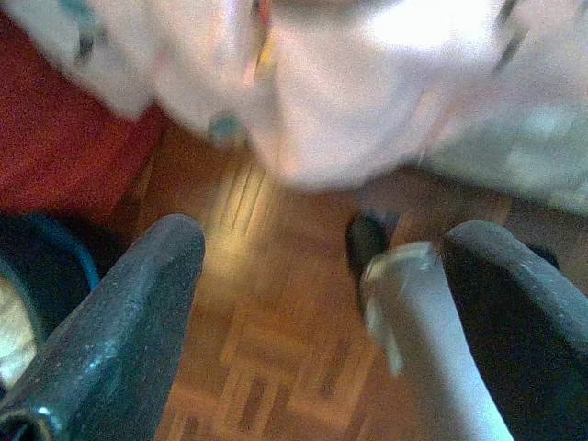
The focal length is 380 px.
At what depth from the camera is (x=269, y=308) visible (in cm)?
68.7

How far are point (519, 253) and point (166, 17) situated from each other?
267 millimetres

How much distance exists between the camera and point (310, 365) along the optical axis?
0.698 meters

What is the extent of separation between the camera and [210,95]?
1.072 feet

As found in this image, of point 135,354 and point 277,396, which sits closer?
point 135,354

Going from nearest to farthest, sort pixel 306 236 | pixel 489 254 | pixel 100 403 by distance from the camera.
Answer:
1. pixel 100 403
2. pixel 489 254
3. pixel 306 236

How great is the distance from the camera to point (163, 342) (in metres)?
0.071

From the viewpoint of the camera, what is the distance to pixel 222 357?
70.3 cm

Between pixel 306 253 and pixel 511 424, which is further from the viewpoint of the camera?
pixel 306 253

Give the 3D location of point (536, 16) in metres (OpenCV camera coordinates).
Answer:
(0.116, -0.099, 0.176)

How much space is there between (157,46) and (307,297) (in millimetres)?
502

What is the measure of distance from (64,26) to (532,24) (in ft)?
1.097

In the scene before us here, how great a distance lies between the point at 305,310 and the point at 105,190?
396mm

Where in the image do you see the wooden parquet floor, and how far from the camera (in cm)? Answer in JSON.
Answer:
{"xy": [277, 349], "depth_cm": 69.6}

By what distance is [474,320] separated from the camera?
86mm

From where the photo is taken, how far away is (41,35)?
312mm

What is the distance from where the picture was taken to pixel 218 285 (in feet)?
2.255

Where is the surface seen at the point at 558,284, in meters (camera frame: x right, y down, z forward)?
(0.049, 0.012, 0.068)
